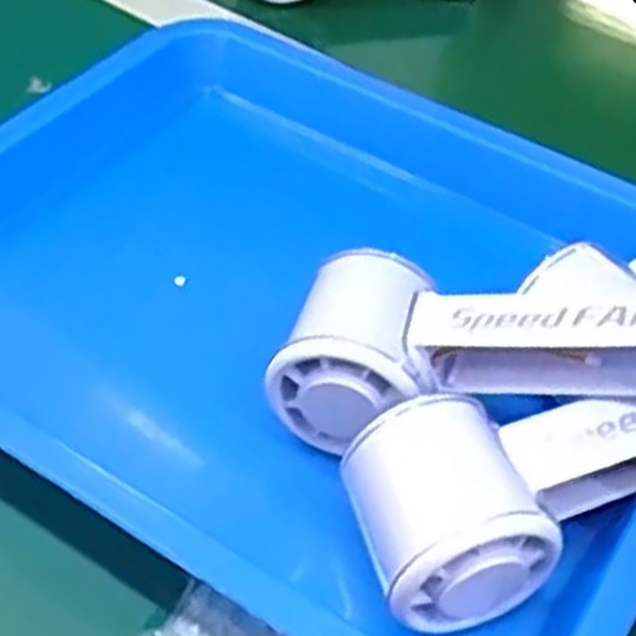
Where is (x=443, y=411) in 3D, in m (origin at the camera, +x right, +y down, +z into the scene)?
(0.041, 0.030, 0.334)

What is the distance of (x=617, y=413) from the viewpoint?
1.143 ft

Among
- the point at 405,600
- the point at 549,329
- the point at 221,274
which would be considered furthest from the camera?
the point at 221,274

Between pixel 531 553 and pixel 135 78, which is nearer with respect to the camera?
pixel 531 553

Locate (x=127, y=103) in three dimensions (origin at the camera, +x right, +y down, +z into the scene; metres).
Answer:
(-0.094, -0.107, 0.514)

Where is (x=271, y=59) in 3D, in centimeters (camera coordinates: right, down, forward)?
(-2.5, -14.0, 55.7)

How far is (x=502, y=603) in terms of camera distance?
1.104ft

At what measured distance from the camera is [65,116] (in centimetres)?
48.9

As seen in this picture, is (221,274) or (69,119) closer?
(69,119)

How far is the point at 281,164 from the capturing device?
57.6 cm

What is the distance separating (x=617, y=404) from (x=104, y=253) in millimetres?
279

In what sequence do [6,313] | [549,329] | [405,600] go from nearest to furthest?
1. [405,600]
2. [549,329]
3. [6,313]

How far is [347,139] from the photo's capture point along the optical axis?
0.591m

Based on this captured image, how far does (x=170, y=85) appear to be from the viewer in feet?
1.731

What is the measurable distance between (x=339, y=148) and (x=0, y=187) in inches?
7.90

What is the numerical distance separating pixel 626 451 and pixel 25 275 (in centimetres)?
29.0

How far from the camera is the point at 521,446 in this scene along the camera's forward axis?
0.342 meters

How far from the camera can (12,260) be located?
1.583 ft

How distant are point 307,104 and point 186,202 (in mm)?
90

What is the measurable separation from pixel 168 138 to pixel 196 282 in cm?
8.1

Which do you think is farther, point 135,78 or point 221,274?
point 221,274

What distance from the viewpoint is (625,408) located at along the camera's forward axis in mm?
349
